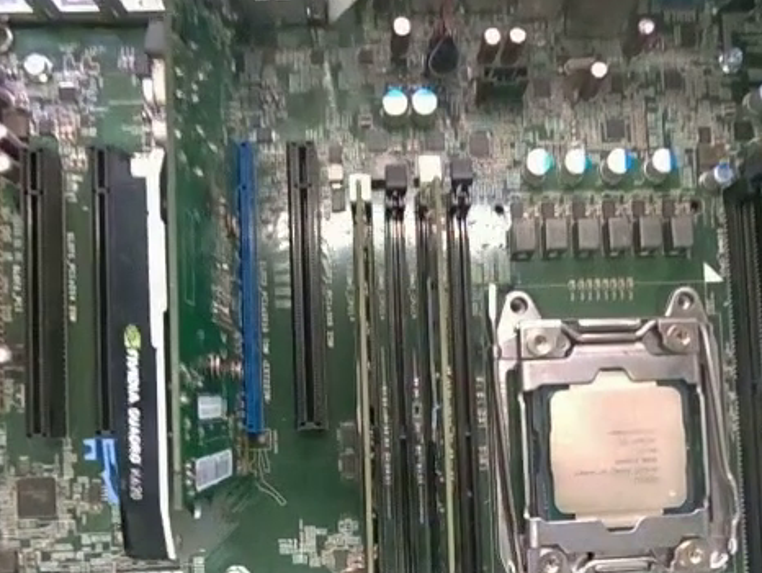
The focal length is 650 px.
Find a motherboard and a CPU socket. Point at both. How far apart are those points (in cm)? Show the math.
Motherboard: pixel (311, 323), depth ≈ 20.5 cm
CPU socket: pixel (617, 490), depth ≈ 20.3 cm
Gap in the image plane ≈ 11.0 cm
Depth gap = 20.5 - 20.3 = 0.2 cm
Straight-line distance = √(gap in the image plane² + depth gap²) = √(11.0² + 0.2²) = 11.0 cm
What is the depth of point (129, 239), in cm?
13.7
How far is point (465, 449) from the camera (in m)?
0.207
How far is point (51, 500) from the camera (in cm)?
20.0
